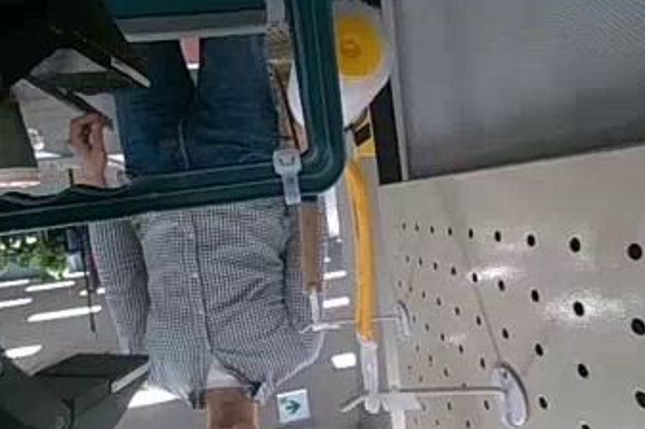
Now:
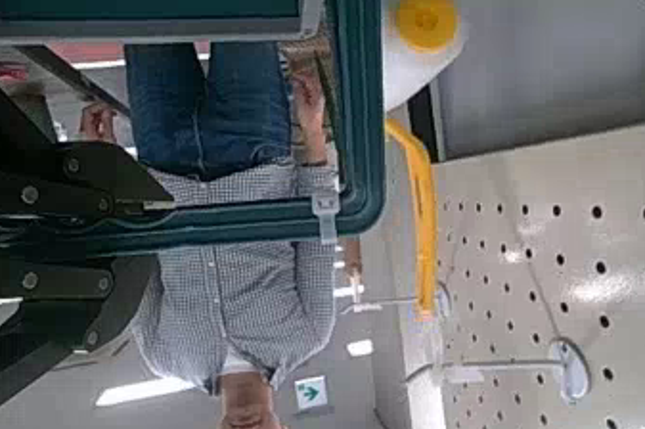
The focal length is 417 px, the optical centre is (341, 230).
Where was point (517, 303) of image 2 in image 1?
[466, 327]
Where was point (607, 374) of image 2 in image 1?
[542, 403]
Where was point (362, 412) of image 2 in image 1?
[345, 427]
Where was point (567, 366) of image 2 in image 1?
[508, 393]
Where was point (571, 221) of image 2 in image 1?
[509, 248]
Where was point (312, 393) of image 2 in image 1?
[295, 407]
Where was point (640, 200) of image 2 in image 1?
[566, 230]
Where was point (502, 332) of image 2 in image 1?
[454, 355]
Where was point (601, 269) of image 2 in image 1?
[535, 297]
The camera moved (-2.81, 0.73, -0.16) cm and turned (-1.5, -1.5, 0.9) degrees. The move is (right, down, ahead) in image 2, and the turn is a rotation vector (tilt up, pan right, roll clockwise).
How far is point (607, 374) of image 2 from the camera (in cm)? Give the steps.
In image 1: (542, 403)
Lens distortion: small
With the camera's turn undone = (542, 403) rotated by (1.5, 1.5, -0.9) degrees = (556, 389)
Disparity in x = 556 - 607 = -51 px
Pixels from centre = 556 - 341 = 215 px
Depth = (focal length · move right - pixels from centre · move ahead) / disparity = (417 · (-2.81) - 215 · (-0.16)) / (-51) = (-1171.77 - (-34.4)) / (-51) = -1137.37 / (-51) = 22.3 cm
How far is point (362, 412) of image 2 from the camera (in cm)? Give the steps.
In image 1: (345, 427)
Lens distortion: small
With the camera's turn undone = (345, 427) rotated by (1.5, 1.5, -0.9) degrees = (359, 414)
Disparity in x = 359 - 362 = -3 px, too small to triangulate
Estimated depth ≈ 318.4 cm
